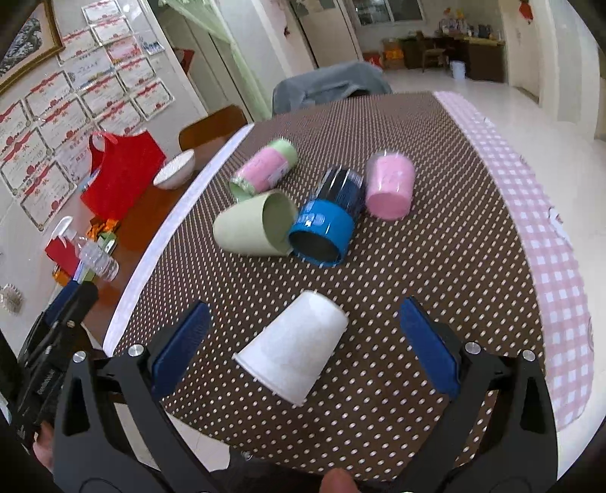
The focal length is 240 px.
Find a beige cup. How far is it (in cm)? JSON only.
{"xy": [255, 226], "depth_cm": 25.4}
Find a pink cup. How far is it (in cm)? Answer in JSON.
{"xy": [390, 171], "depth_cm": 25.8}
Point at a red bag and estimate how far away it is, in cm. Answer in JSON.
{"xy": [129, 163], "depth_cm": 73.6}
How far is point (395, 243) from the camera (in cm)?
26.0
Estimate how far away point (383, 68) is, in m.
3.367
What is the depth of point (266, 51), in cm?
172.2
